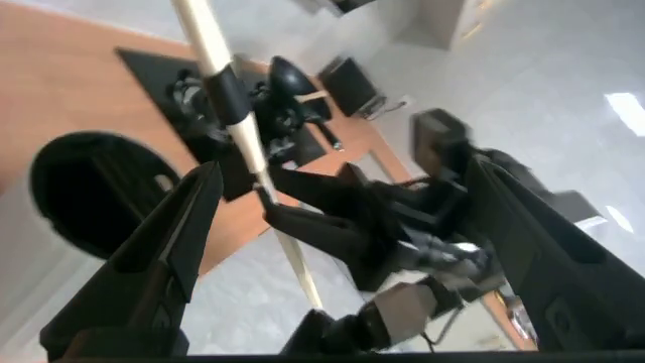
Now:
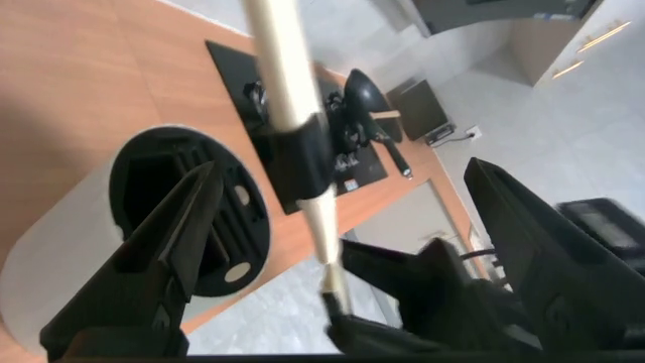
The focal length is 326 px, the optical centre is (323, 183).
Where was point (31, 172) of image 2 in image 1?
out of view
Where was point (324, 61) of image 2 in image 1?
[245, 52]
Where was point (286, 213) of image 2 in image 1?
[229, 199]
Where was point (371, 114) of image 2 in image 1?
[298, 97]
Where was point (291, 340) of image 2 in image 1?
[266, 326]
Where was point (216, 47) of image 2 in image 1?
[129, 53]
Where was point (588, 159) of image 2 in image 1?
[504, 110]
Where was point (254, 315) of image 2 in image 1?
[225, 310]
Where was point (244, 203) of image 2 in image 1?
[166, 189]
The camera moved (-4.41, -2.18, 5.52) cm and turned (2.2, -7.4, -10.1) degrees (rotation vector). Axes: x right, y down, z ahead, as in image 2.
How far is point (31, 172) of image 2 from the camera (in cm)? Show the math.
Match in image 1: out of view, so can't triangulate
Estimated depth ≈ 32.8 cm
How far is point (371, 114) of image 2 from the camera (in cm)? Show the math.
Match in image 1: (298, 97)
Lens distortion: small
With the camera's turn undone = (298, 97) rotated by (-2.2, 7.4, 10.1) degrees = (354, 111)
Parallax in x = 354 − 371 = -17 px
Pixels from centre = 354 − 323 = 31 px
Depth = (focal length × move right − pixels from centre × move ahead) ÷ parallax = (326 × (-4.41) − 31 × 5.52) ÷ (-17) = (-1437.66 − 171.12) ÷ (-17) = -1608.78 ÷ (-17) = 94.6 cm
